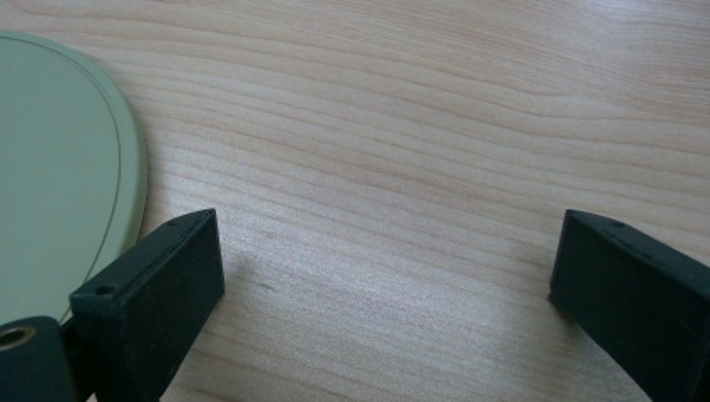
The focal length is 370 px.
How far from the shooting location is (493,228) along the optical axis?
0.341 feet

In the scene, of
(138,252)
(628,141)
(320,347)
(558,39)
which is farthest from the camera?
(558,39)

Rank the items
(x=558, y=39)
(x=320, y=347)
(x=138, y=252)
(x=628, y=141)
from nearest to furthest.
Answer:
(x=138, y=252), (x=320, y=347), (x=628, y=141), (x=558, y=39)

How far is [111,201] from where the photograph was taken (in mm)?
100

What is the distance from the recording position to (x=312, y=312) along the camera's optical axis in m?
0.094

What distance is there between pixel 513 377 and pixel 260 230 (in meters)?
0.075

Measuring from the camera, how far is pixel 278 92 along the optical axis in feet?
0.421

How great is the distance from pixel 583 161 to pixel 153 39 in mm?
162

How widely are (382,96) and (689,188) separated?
9.9 centimetres

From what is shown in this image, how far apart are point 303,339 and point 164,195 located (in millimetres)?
61

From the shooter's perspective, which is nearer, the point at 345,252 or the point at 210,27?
the point at 345,252

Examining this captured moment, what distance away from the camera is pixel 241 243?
0.103 m

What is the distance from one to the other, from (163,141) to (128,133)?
0.011 metres

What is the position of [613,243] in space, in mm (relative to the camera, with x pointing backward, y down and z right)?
(-67, 8, 48)

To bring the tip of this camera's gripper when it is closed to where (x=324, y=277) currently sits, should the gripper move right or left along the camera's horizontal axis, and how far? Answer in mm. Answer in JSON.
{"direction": "left", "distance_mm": 17}

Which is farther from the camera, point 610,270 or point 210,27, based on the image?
point 210,27

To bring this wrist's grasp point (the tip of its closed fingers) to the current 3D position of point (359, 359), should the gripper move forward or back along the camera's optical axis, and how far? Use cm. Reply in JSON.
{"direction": "back", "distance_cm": 2.4}

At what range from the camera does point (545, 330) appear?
9.1 cm

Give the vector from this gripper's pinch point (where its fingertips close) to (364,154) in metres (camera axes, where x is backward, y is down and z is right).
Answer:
(-0.003, -0.021, -0.006)

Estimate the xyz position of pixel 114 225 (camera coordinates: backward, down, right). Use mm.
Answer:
(-98, 7, -65)

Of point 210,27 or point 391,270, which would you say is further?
point 210,27

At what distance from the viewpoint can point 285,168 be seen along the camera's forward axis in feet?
0.374

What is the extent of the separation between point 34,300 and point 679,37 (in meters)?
0.226

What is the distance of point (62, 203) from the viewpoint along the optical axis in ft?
0.328

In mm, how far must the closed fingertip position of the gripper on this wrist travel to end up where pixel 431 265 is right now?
21

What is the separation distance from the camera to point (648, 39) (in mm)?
139

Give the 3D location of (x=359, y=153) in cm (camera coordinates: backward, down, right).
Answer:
(-11.6, -1.5, 0.2)
